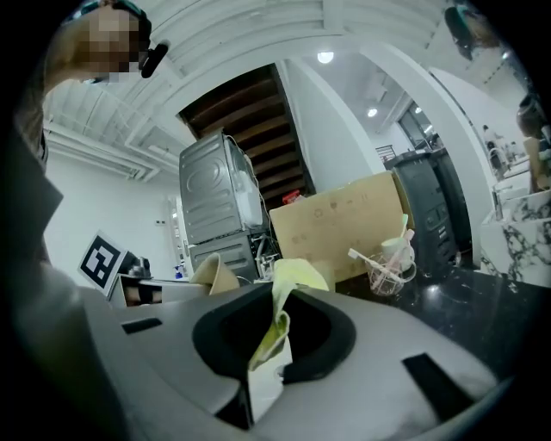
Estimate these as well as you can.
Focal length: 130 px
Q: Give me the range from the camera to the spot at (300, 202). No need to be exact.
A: 0.45 m
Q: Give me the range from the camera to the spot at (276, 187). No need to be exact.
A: 2.23 m
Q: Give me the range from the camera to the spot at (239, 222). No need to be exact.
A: 0.77 m
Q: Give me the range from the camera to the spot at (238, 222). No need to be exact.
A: 0.77 m
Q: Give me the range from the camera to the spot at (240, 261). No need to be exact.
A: 0.75 m
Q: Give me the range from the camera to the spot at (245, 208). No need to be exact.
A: 0.82 m
